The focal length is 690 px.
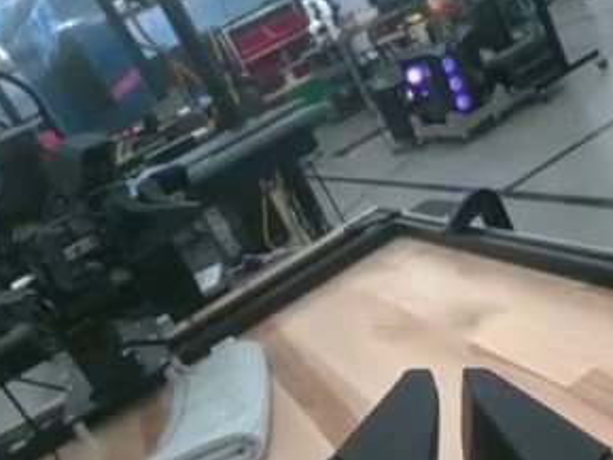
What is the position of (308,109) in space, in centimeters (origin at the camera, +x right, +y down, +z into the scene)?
(0.9, -21.4, 125.2)

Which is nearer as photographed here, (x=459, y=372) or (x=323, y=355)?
(x=459, y=372)

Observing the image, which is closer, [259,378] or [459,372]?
[459,372]

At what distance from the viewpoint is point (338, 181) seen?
5439mm

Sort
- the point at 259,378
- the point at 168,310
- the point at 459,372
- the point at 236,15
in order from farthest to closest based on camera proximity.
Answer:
1. the point at 236,15
2. the point at 168,310
3. the point at 259,378
4. the point at 459,372

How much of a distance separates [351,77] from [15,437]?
189.63 inches

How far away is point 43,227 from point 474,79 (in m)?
4.438

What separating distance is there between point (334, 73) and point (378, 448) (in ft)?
17.437

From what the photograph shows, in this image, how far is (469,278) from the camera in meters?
0.622

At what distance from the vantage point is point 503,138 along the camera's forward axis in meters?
4.369

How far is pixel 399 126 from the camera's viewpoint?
17.500 feet

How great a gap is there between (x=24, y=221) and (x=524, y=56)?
4.620 m

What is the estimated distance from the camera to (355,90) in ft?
17.674

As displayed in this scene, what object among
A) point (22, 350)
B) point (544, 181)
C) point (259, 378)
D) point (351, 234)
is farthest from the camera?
point (544, 181)

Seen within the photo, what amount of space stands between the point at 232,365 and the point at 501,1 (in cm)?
466.0

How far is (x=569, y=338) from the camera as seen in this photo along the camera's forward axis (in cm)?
45.4

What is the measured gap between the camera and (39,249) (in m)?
0.648

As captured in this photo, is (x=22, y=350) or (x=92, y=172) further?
(x=22, y=350)

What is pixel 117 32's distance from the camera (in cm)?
99.1

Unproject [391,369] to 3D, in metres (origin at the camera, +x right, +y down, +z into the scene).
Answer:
(0.069, 0.112, 0.540)

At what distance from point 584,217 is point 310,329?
2374 mm

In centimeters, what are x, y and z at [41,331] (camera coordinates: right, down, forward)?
(-27.2, 10.7, 73.9)

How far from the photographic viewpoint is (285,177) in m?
1.638
